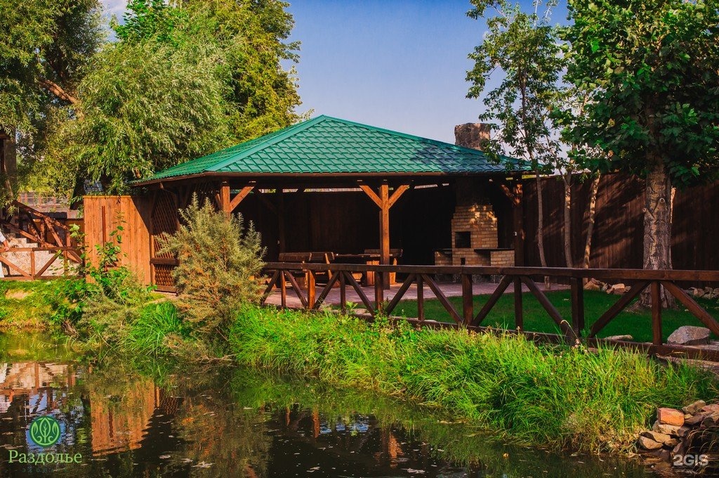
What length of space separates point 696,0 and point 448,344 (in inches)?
292

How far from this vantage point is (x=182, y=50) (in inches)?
990

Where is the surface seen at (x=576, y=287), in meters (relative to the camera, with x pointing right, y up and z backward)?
(2.34, -0.53, -8.32)

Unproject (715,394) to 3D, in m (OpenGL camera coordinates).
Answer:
(3.12, -1.36, -6.75)

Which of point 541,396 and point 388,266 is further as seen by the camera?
point 388,266

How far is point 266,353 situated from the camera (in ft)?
36.5

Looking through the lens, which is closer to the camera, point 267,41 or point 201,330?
point 201,330

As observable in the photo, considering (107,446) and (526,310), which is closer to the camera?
(107,446)

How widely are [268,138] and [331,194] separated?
354 centimetres

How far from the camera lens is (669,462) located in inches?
253

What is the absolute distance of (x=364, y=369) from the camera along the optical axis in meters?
9.66

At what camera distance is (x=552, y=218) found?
55.0 ft

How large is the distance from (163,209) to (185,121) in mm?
5610

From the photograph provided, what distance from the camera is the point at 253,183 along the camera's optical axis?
610 inches

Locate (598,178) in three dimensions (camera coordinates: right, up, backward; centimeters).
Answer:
(473, 120, -1526)

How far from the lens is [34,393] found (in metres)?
9.88

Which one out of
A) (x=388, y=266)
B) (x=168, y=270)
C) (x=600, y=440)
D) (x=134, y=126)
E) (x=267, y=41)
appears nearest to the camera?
(x=600, y=440)

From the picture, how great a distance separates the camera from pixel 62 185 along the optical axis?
83.1 ft

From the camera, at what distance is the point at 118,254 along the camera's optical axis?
639 inches

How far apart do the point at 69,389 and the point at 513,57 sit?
35.6 feet

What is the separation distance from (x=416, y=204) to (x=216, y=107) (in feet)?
24.9

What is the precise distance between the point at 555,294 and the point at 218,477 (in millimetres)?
10009

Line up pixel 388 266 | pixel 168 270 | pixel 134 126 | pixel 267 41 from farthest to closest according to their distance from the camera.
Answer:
pixel 267 41 → pixel 134 126 → pixel 168 270 → pixel 388 266
